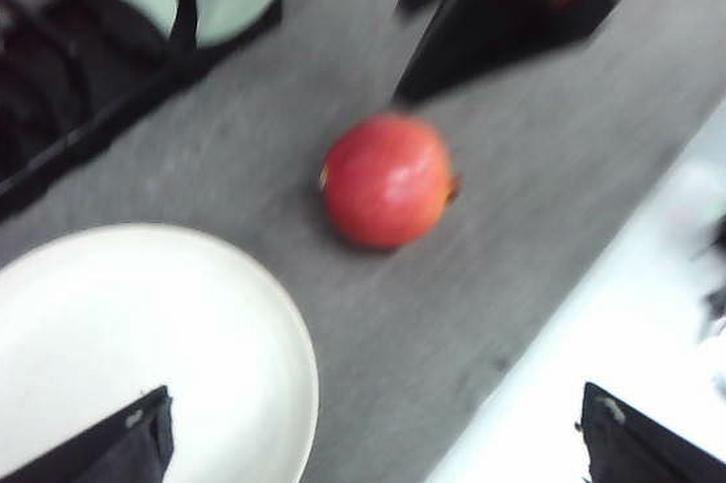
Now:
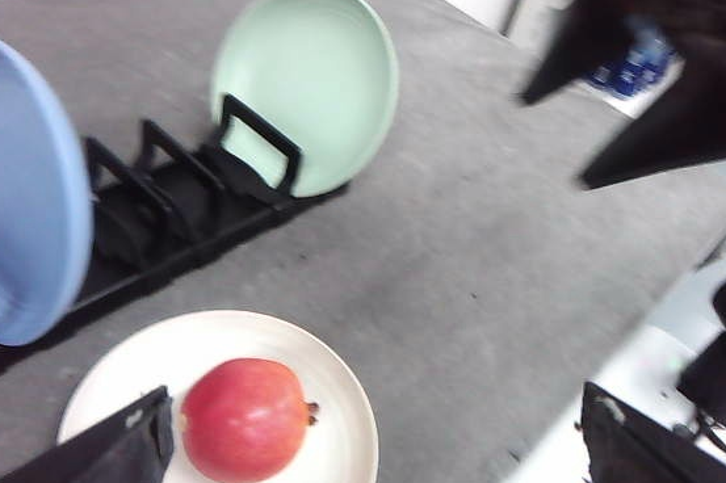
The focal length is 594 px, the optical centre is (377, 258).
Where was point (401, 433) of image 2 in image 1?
[356, 355]
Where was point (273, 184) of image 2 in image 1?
[167, 29]
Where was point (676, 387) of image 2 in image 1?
[714, 243]
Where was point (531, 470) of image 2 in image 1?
[520, 382]
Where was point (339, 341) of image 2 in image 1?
[274, 243]
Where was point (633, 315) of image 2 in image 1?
[666, 149]
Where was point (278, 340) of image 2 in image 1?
[188, 258]
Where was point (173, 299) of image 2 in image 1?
[51, 216]
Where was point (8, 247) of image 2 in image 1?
out of view
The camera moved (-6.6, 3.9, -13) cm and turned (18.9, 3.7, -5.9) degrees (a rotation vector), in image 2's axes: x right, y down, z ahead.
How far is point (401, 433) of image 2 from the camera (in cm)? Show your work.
Same point in image 1: (356, 355)
Lens distortion: small
Without the rotation = (356, 355) rotated by (-18.9, -3.7, 5.9) degrees = (290, 572)
Parallax in y = 572 - 433 = 139 px
Pixels from centre = 572 - 258 = 314 px
Depth = (focal length · move down - pixels from centre · move ahead) / parallax = (594 · 3.9 - 314 · (-13)) / 139 = (2316.6 - (-4082)) / 139 = 6398.6 / 139 = 46.0 cm
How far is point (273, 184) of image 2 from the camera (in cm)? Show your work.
Same point in image 1: (167, 29)
Lens distortion: small
Without the rotation = (167, 29) rotated by (-18.9, -3.7, 5.9) degrees = (154, 212)
Parallax in x = 154 - 273 = -119 px
Pixels from centre = 154 - 377 = -223 px
Depth = (focal length · move right - pixels from centre · move ahead) / parallax = (594 · (-6.6) - (-223) · (-13)) / (-119) = (-3920.4 - 2899) / (-119) = -6819.4 / (-119) = 57.3 cm
